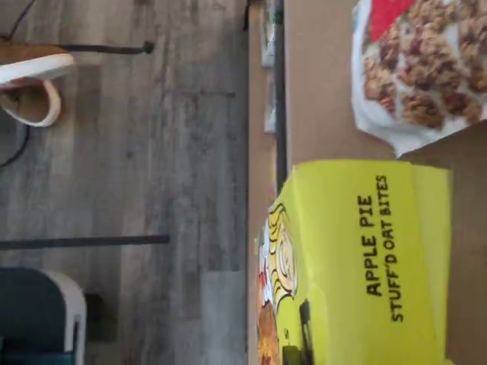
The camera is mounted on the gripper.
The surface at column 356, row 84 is 20 mm above the table.
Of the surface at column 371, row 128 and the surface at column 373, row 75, the surface at column 371, row 128 is lower.
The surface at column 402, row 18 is 78 mm above the table.
